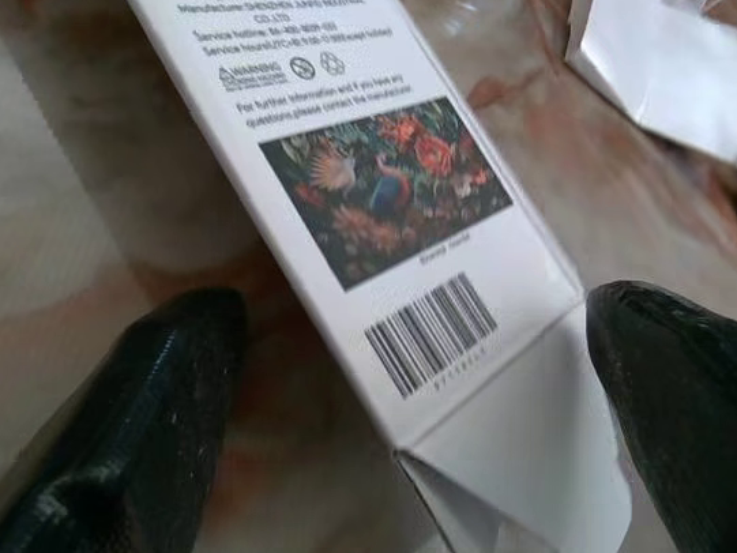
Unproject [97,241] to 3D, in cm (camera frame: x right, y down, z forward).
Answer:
(-4.9, -0.6, 10.1)

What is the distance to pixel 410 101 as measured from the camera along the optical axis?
0.402 ft

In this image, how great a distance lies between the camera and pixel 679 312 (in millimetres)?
77

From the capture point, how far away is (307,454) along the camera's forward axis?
0.103m

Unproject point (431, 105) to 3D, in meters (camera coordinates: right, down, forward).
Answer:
(0.014, -0.039, 0.126)

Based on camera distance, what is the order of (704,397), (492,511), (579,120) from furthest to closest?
(579,120)
(492,511)
(704,397)

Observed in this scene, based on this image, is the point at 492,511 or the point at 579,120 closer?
the point at 492,511

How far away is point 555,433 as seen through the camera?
101 mm

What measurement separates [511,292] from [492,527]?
4.4 centimetres

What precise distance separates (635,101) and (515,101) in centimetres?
7.9

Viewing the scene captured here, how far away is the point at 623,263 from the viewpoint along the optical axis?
0.621 ft

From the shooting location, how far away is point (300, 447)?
103 millimetres

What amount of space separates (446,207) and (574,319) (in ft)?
0.121

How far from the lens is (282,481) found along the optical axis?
0.323 feet

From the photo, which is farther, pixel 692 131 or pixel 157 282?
pixel 692 131

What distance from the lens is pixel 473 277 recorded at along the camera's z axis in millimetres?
107

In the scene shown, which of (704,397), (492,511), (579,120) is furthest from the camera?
(579,120)

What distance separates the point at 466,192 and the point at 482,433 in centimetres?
5.0

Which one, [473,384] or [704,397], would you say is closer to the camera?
[704,397]

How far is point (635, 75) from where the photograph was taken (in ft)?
0.797

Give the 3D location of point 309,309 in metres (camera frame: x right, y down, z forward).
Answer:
(-0.009, 0.005, 0.084)

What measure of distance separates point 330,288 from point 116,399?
3.5cm

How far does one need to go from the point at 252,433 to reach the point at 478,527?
41 millimetres
